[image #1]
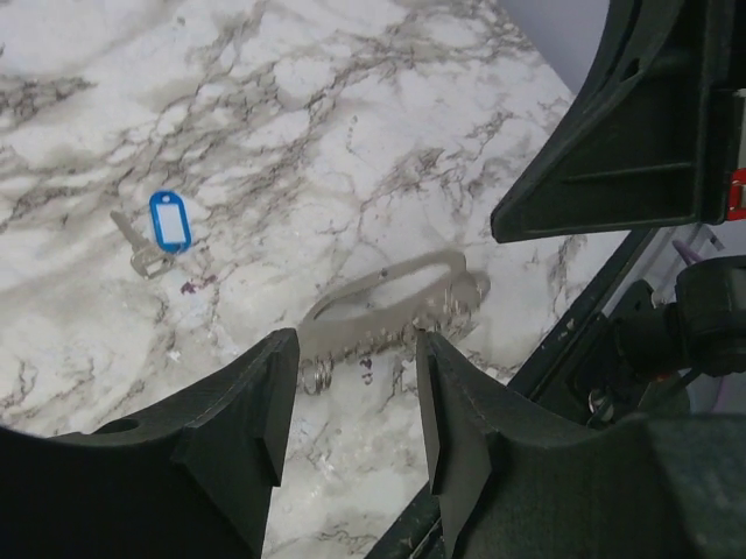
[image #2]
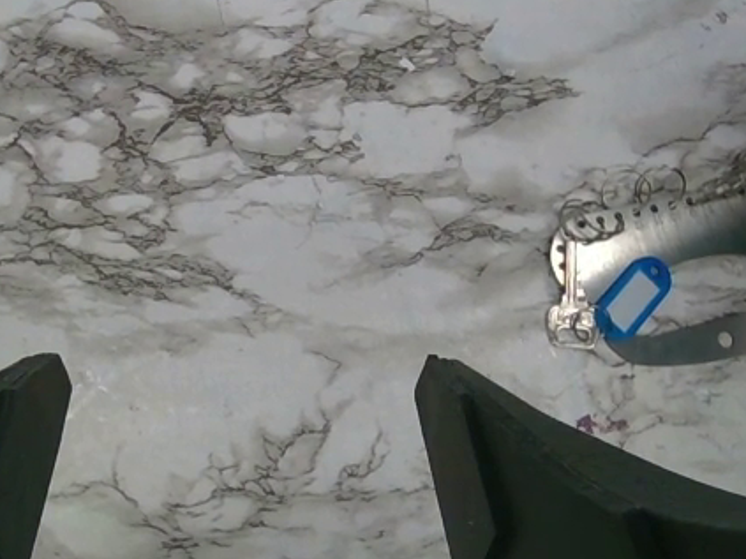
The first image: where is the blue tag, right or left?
Left
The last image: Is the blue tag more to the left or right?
Right
